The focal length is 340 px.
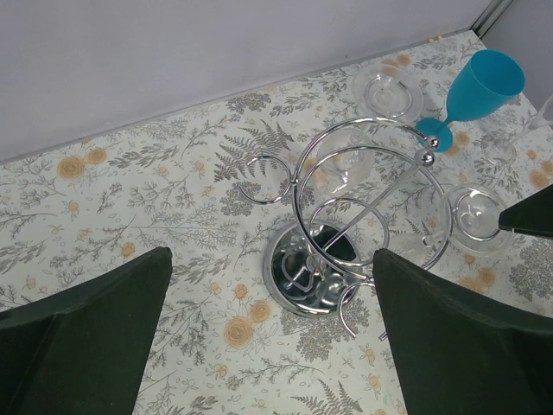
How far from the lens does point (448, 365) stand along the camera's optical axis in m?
0.09

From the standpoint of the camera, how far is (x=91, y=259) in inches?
18.47

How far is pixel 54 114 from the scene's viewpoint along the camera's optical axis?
48.0 centimetres

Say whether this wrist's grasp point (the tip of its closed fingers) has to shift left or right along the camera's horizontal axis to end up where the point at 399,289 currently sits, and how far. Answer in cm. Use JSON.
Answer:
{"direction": "right", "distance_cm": 4.7}

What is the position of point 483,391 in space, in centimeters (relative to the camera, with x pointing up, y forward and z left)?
(-3.9, 7.2, -4.4)

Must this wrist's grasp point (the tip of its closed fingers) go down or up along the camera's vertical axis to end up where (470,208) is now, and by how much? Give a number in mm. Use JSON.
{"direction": "up", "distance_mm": 22}

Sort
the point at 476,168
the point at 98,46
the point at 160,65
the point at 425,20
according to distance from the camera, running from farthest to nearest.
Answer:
1. the point at 425,20
2. the point at 476,168
3. the point at 160,65
4. the point at 98,46

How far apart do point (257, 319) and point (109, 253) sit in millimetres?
231

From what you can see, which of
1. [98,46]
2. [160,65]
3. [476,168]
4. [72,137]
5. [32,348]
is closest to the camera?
[32,348]

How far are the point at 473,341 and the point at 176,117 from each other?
1.879ft

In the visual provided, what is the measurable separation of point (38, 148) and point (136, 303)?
0.53 meters

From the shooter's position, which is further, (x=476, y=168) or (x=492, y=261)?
(x=476, y=168)

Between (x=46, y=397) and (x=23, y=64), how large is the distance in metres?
0.46

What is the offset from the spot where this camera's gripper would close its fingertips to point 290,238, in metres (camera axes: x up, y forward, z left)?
(-0.020, 0.351, -0.022)

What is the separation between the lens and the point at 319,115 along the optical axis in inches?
24.03

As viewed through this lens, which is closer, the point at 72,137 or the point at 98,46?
the point at 98,46

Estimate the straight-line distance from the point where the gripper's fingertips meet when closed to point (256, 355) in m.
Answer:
0.35

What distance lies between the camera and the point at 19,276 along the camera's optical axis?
44.9 cm

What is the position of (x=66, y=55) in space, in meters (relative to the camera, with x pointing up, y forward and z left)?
(0.192, 0.408, 0.260)

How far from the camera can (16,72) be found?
0.40m

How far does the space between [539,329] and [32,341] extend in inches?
3.89

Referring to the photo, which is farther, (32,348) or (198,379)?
(198,379)

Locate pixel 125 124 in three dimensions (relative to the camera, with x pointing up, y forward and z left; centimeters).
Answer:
(14.5, 55.1, 25.2)

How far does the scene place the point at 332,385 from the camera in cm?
45.3

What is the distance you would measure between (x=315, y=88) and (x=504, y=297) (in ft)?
1.58

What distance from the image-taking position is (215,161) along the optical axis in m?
0.55

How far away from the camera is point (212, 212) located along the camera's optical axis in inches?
20.38
